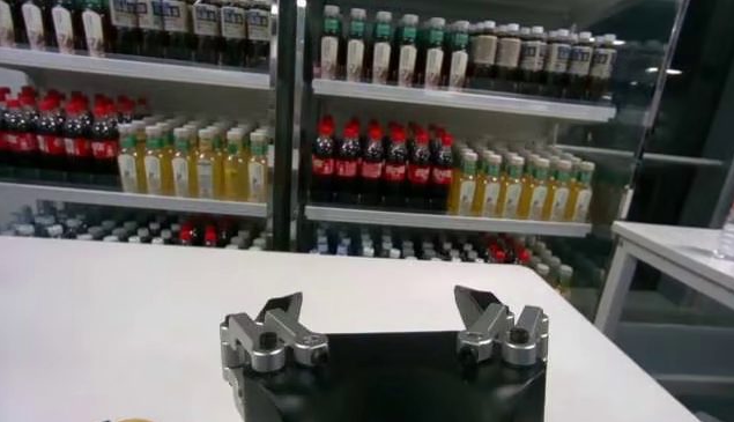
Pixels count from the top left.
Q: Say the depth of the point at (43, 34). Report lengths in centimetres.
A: It's roughly 100.4 centimetres from the lens.
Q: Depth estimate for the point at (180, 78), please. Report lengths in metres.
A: 1.016 metres or so.
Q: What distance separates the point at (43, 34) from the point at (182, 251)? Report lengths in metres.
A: Roughly 0.855 metres.
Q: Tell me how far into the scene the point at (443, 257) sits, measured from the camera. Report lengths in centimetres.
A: Estimated at 125.2 centimetres.
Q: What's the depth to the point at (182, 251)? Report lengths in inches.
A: Depth: 23.8 inches.
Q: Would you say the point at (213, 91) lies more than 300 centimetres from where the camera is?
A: nope
